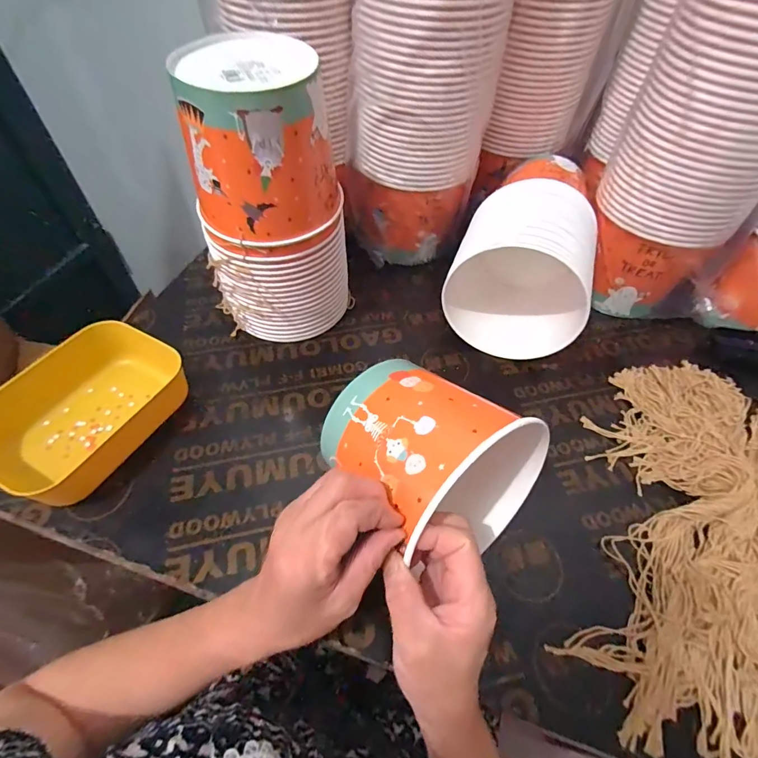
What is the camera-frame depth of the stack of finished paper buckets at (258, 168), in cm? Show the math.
Opposite edges: (235, 32), (300, 341)
Physical size across the line of sight ≈ 36.1 cm
Size in the image = √((300 − 235)² + (341 − 32)²) = 316 px
Focal length ≈ 400 px
Distance from the camera = focal length × physical size / size in the image = 400 × 36.1 / 316 = 45.7 cm
